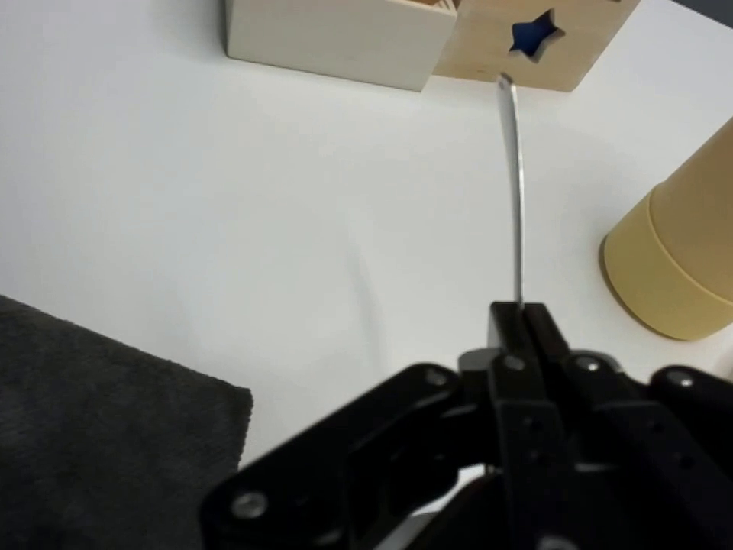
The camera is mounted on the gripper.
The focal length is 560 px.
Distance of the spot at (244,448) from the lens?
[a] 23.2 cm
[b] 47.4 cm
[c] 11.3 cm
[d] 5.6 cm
a
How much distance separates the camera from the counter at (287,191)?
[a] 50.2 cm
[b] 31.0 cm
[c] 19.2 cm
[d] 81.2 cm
b
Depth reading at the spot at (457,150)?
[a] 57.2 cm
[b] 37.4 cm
b
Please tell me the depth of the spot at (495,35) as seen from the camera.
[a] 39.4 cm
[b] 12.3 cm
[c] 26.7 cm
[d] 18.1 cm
a
